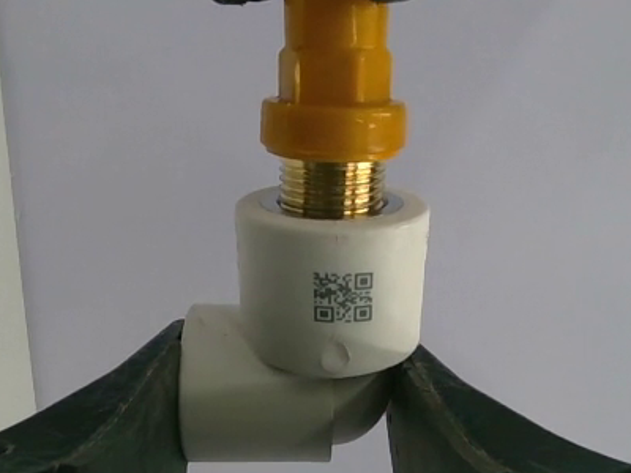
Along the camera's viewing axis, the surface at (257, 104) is 66.5 centimeters out.
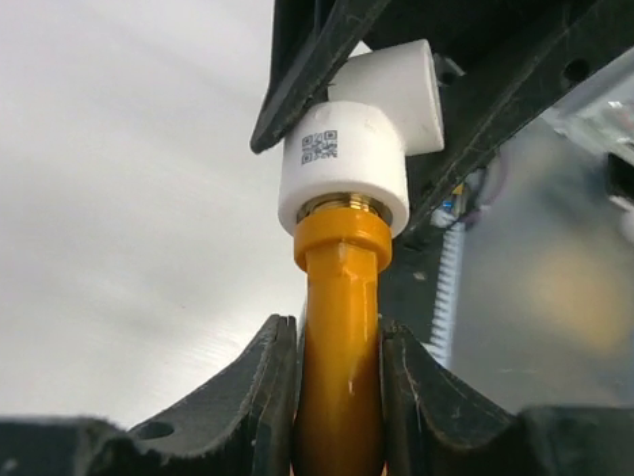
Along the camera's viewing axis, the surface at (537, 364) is 59.8 centimeters out.
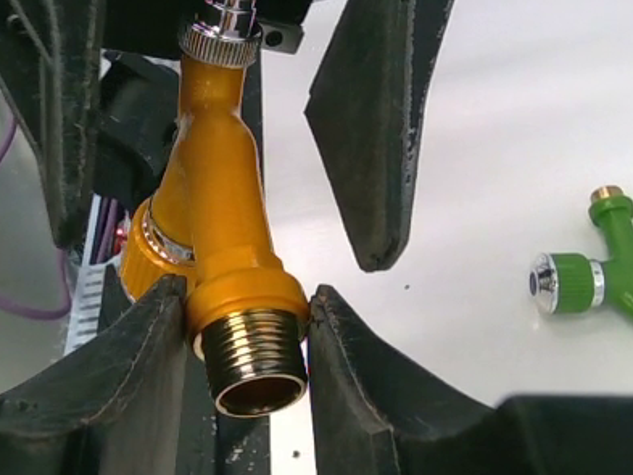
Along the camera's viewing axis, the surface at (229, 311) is 12.1 centimeters out.
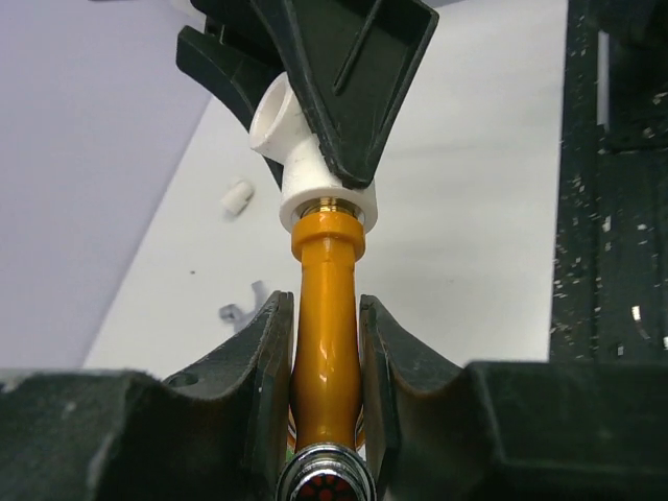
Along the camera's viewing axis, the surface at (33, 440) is 3.1 centimeters out.
